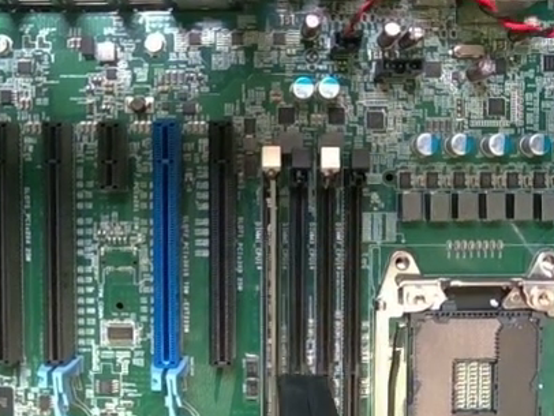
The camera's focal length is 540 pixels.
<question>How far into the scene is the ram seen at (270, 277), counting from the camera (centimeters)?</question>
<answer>20.4 cm.</answer>
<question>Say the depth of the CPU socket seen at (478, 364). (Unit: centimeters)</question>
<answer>21.0 cm.</answer>
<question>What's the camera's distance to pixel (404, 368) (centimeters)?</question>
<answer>20.8 cm.</answer>
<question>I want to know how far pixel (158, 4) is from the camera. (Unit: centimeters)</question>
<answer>19.4 cm.</answer>
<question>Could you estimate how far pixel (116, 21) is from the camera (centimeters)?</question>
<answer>19.9 cm.</answer>
